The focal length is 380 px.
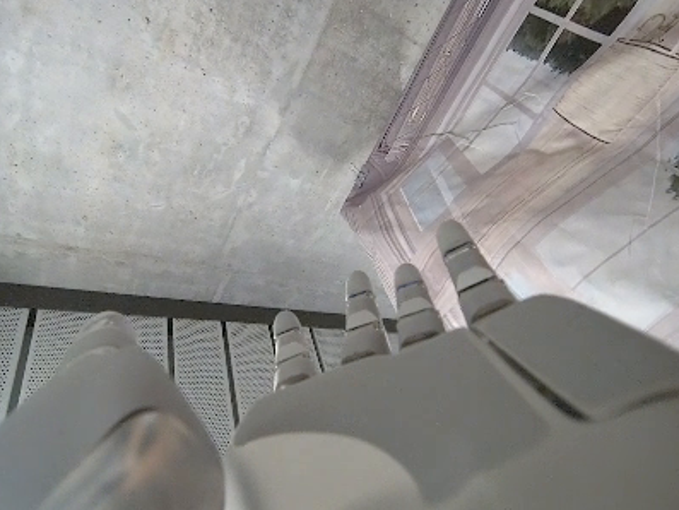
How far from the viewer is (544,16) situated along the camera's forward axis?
0.688 metres

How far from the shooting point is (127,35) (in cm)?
76.3

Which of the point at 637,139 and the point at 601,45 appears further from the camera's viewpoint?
the point at 601,45

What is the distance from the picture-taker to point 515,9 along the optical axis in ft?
2.412

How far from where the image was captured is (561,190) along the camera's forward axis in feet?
1.848

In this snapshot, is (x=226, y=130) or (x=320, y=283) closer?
(x=226, y=130)

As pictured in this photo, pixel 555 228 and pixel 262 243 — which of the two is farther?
pixel 262 243

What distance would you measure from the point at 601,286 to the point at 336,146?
0.791 m

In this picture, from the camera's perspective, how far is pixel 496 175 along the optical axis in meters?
0.666

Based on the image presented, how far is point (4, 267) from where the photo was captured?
1.000m

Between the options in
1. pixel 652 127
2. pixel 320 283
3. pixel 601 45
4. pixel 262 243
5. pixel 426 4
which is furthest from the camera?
pixel 320 283

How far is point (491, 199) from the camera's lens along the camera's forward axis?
0.647 meters

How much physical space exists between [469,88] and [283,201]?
60.0 cm

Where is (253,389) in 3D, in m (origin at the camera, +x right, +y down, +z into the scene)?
(-0.290, 0.413, 1.236)

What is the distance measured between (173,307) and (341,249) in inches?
24.84

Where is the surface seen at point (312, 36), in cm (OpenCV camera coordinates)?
(-6.9, -46.6, 89.9)

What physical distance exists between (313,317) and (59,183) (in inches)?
39.91

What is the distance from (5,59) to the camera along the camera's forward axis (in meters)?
0.713

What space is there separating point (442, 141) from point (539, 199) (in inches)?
11.99

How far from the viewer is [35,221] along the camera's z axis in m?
0.947

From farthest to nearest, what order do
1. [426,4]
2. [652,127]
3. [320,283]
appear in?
[320,283], [426,4], [652,127]

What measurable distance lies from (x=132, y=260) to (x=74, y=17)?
2.057 feet

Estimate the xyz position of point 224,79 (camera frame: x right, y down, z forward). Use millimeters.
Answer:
(-275, -380, 889)
